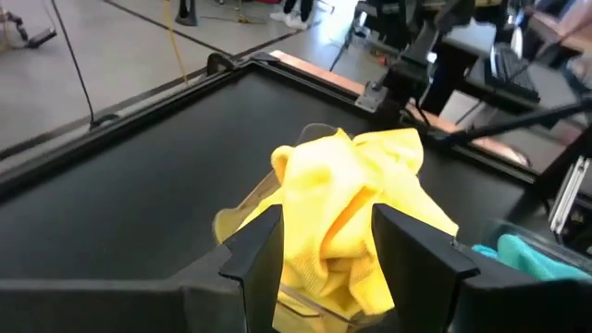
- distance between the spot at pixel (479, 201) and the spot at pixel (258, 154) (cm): 42.2
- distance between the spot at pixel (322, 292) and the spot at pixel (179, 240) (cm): 21.9
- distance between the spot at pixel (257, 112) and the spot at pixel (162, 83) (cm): 192.9
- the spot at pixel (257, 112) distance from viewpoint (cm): 63.1
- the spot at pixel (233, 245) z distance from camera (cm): 7.3
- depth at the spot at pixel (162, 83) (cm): 223.5
